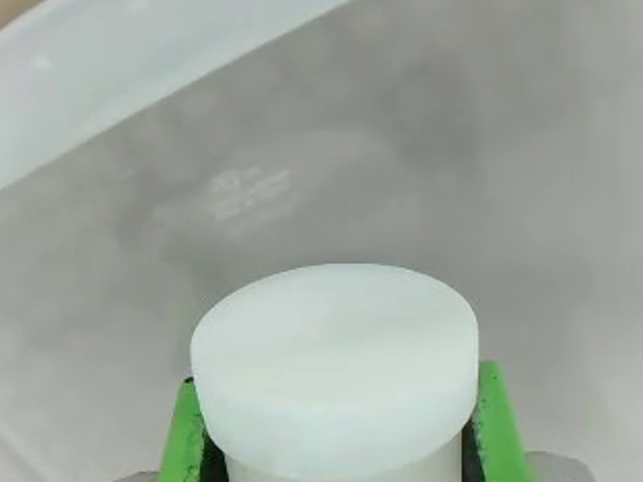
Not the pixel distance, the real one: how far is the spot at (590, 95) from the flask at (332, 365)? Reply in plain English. About 7.7 cm, straight-line.
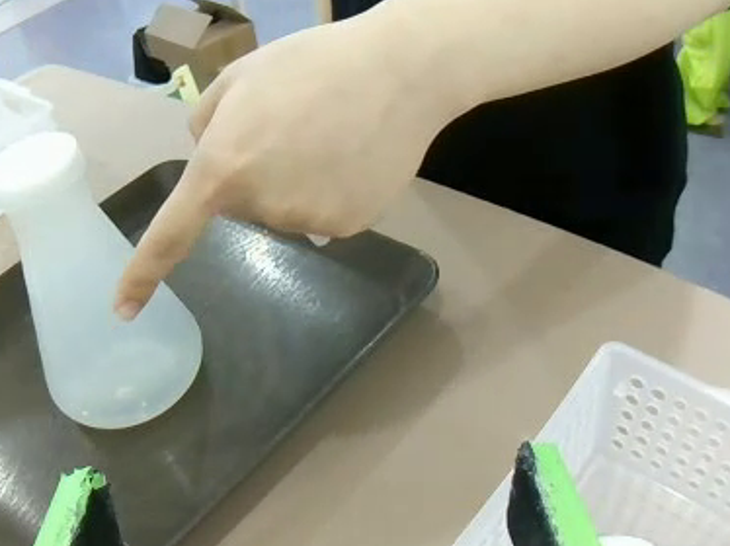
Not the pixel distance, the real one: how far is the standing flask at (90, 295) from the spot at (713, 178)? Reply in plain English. About 192.8 cm, straight-line.
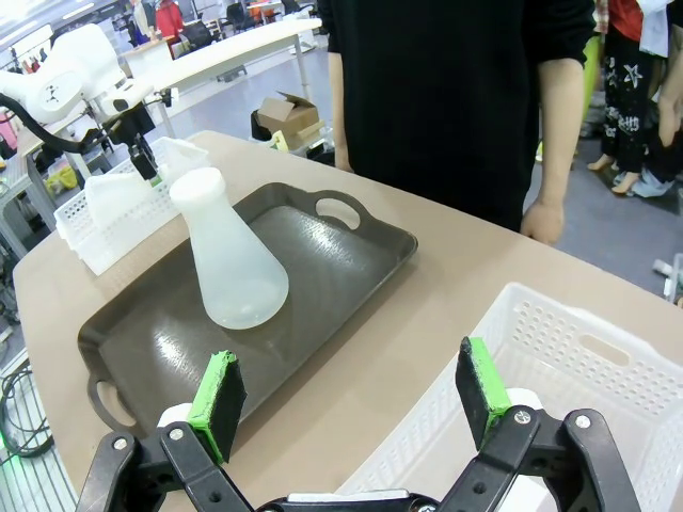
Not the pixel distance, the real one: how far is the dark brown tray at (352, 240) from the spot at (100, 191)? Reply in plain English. About 46.1 cm, straight-line.
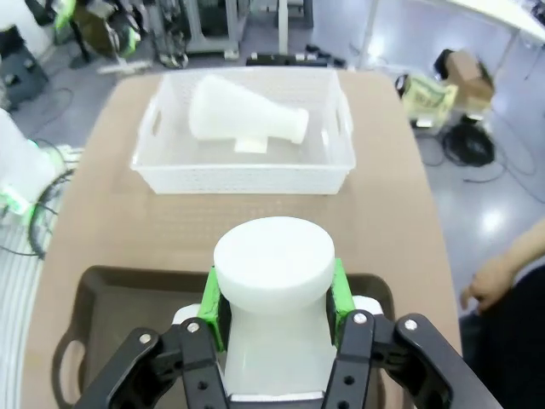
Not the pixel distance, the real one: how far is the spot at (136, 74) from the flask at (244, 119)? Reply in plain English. About 210.7 cm, straight-line.
